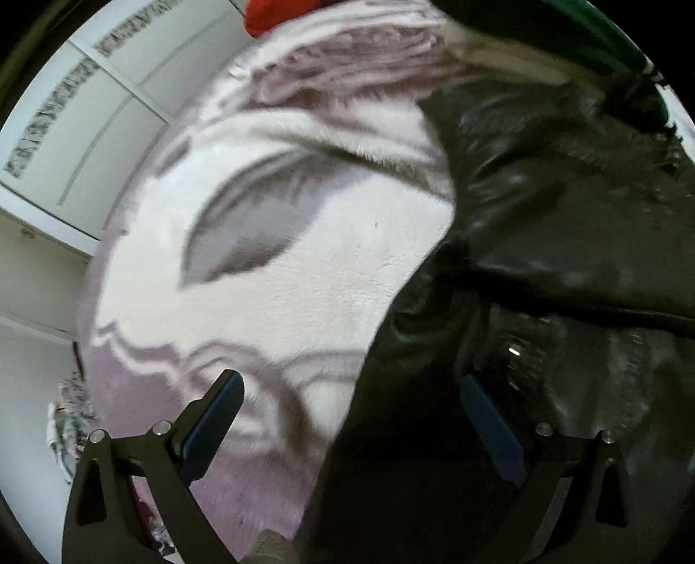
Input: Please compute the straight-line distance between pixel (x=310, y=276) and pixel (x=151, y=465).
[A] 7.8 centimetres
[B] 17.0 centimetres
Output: B
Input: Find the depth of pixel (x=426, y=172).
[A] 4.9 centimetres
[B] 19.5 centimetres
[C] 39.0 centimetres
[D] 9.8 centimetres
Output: B
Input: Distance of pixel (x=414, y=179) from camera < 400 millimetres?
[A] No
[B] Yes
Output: B
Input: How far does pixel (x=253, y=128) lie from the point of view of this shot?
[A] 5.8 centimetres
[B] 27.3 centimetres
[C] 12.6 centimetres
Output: B
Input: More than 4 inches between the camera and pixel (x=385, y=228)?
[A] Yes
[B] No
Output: A
